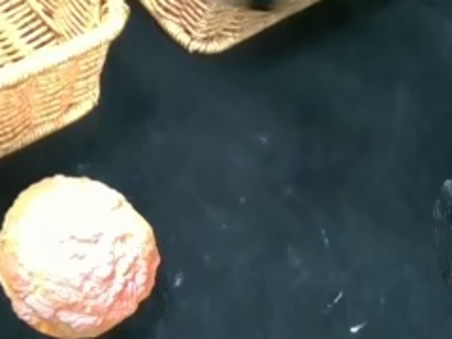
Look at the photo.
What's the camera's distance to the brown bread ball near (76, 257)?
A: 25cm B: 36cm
A
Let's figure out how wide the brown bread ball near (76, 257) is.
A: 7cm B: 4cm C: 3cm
A
